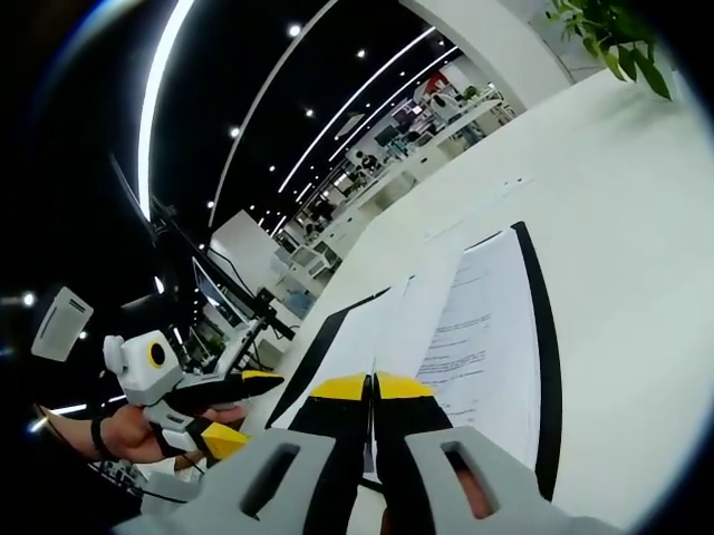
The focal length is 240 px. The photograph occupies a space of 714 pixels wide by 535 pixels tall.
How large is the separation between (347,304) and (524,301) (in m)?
0.423

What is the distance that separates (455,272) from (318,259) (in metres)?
3.191

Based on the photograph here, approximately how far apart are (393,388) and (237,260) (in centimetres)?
481.8

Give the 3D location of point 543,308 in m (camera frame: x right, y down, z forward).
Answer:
(0.155, 0.031, 0.161)

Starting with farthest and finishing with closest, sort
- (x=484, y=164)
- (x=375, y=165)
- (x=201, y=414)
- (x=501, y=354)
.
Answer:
1. (x=375, y=165)
2. (x=484, y=164)
3. (x=201, y=414)
4. (x=501, y=354)

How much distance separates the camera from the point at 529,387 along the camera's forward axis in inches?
4.63

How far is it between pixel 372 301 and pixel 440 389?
27.8 centimetres

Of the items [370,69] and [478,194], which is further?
[370,69]

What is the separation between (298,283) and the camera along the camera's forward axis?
4.258 m

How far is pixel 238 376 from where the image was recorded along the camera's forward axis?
0.218m

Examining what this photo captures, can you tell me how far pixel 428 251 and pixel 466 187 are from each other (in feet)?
0.773

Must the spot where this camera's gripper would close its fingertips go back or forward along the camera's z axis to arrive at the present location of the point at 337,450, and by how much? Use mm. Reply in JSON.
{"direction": "back", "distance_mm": 73}

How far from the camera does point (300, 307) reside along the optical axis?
399.2 centimetres

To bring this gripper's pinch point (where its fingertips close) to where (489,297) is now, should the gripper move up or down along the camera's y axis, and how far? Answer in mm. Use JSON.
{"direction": "up", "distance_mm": 37}

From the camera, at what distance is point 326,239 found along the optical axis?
9.945ft

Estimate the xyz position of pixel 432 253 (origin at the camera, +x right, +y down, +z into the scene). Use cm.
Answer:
(11.9, -3.4, 41.2)

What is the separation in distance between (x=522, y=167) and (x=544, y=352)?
39.4 centimetres

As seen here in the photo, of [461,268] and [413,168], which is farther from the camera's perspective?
[413,168]

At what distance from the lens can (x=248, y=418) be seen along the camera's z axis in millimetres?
473

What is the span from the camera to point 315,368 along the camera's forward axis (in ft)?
1.388

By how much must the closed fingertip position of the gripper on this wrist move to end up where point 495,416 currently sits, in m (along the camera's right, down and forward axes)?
(0.089, 0.041, 0.002)

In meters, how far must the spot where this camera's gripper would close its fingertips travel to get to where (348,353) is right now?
0.250

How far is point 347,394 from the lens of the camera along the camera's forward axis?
84 millimetres

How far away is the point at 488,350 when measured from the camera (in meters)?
0.172

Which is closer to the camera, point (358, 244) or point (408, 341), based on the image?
point (408, 341)

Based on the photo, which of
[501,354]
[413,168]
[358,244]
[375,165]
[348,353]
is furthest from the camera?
[375,165]

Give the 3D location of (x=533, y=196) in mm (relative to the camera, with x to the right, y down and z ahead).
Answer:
(253, -114, 276)
